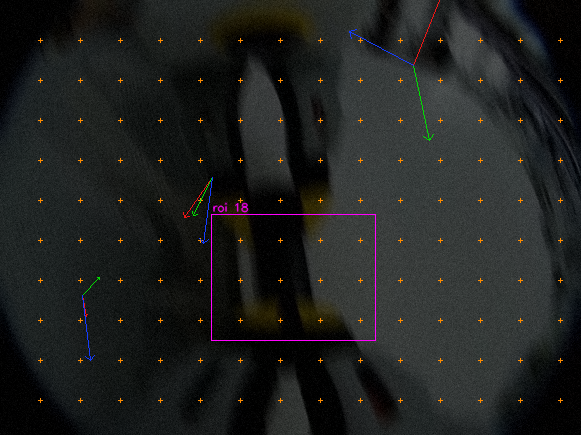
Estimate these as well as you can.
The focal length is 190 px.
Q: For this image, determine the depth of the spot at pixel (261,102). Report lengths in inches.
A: 9.7
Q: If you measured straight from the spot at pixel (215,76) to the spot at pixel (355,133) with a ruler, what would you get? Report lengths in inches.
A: 8.0
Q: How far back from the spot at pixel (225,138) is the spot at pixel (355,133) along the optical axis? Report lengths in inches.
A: 5.0
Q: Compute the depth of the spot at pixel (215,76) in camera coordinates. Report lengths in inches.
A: 2.7
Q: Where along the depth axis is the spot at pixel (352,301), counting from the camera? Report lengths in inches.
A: 5.5
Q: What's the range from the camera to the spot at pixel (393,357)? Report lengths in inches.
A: 4.6
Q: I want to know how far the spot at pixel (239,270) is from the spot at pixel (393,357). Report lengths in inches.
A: 6.3
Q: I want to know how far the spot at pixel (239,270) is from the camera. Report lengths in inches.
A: 5.7
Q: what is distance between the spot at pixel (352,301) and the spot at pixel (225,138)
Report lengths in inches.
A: 5.9
